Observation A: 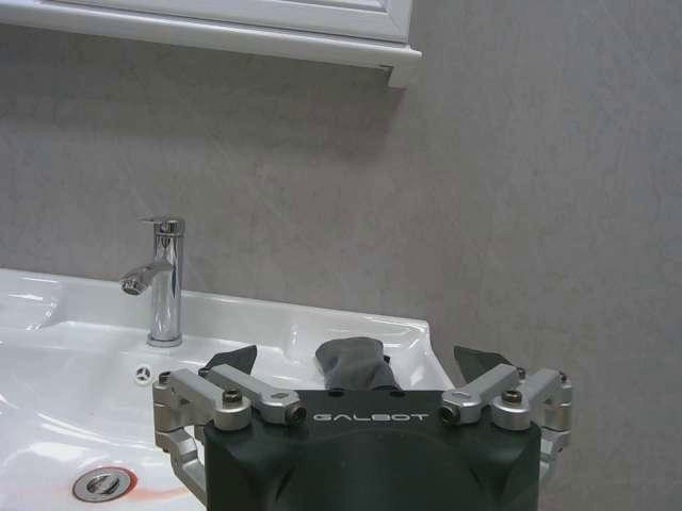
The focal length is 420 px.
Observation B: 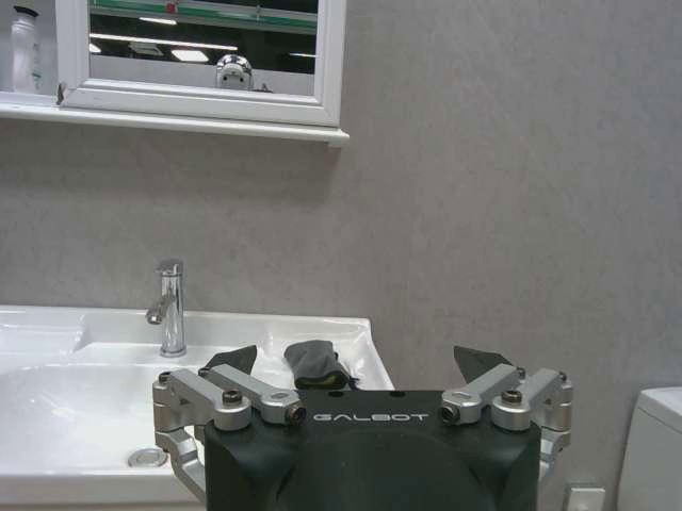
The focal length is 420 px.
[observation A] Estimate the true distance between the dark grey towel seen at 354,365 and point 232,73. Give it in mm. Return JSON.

{"answer_mm": 469}

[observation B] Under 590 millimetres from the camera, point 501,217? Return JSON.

{"answer": false}

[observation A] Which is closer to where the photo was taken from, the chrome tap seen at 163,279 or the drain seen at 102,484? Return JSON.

{"answer": "drain"}

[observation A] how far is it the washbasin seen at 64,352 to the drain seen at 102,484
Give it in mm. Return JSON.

{"answer_mm": 185}

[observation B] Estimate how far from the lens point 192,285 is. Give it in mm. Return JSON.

{"answer_mm": 860}

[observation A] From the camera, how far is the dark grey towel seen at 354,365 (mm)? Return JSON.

{"answer_mm": 507}

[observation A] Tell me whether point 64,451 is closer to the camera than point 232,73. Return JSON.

{"answer": true}

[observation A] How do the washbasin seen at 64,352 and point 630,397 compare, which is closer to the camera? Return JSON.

{"answer": "washbasin seen at 64,352"}

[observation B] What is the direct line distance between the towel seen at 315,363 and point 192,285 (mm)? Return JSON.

{"answer_mm": 321}

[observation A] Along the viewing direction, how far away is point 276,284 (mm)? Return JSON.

{"answer_mm": 668}

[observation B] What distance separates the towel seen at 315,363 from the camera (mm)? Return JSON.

{"answer_mm": 726}

